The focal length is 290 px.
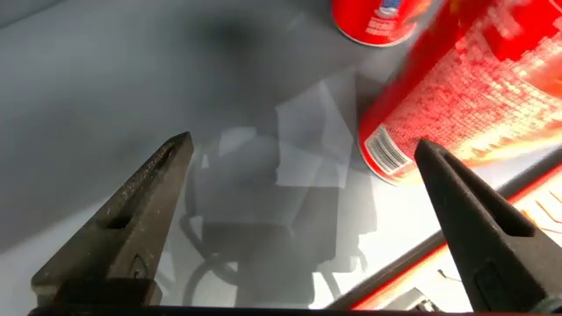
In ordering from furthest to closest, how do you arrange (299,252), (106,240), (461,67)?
(299,252)
(461,67)
(106,240)

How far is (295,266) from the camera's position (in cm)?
17.3

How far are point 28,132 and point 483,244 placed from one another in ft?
0.82

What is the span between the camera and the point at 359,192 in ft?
0.61

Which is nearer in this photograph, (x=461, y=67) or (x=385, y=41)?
(x=461, y=67)

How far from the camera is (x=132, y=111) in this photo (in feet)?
0.63

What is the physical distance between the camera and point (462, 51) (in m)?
0.10

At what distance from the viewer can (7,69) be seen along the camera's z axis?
19.8cm

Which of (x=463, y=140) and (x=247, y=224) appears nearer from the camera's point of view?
(x=463, y=140)

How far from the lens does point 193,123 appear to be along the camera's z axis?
19.2cm

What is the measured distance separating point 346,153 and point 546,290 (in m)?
0.13

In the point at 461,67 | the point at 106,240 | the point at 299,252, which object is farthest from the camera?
the point at 299,252

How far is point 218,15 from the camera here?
0.700 feet

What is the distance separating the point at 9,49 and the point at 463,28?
0.914 ft

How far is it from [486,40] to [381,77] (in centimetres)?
11.8

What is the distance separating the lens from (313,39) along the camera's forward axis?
212 mm

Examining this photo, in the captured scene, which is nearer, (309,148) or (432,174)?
(432,174)

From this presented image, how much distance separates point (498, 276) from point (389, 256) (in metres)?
0.10

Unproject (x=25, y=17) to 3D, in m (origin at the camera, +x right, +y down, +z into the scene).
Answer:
(-0.188, -0.107, 0.209)

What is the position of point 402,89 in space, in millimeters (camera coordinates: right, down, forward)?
(57, -34, 134)

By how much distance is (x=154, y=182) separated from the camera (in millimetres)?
97

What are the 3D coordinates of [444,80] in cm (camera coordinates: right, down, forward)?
(6.3, -3.1, 10.9)

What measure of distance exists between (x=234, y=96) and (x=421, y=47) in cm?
12.1
